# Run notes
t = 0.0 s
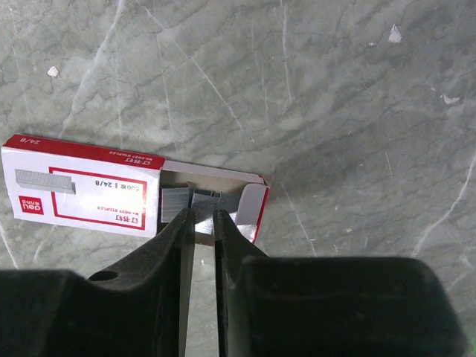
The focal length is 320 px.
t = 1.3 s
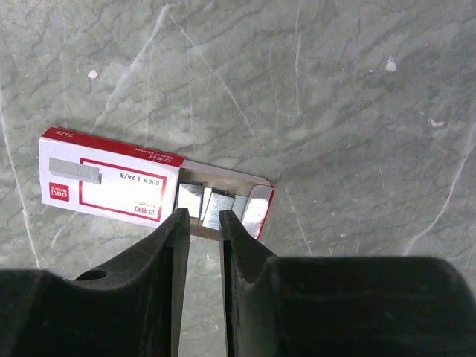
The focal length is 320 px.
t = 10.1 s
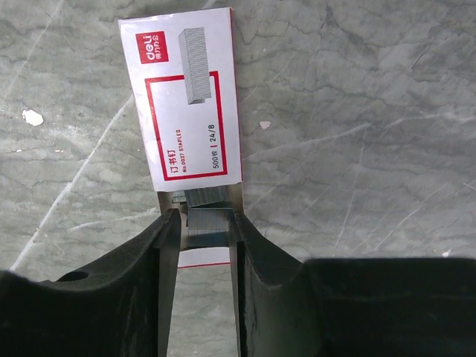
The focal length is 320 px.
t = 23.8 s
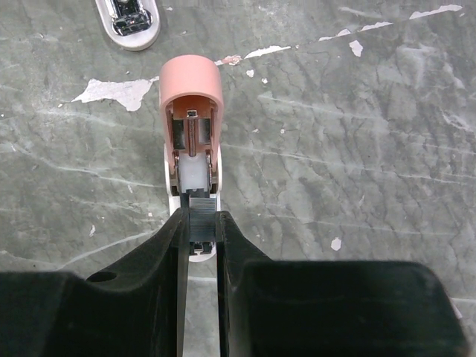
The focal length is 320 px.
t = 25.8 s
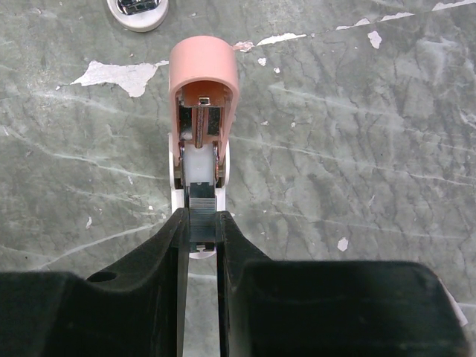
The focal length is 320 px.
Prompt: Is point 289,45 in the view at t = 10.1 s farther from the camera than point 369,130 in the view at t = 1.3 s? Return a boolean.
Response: false

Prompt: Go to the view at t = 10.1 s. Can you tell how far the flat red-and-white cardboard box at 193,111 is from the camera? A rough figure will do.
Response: 12cm

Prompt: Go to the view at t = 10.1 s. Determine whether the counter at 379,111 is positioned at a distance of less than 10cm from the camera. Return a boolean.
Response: false

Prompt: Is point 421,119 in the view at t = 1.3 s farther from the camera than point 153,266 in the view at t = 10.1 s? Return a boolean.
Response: true

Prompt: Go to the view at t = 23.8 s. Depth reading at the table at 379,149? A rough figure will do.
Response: 19cm

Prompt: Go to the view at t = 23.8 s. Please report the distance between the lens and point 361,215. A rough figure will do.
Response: 20cm

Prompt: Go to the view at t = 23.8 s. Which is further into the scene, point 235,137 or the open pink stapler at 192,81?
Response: point 235,137

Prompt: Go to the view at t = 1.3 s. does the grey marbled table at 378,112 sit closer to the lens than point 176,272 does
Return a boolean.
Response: false

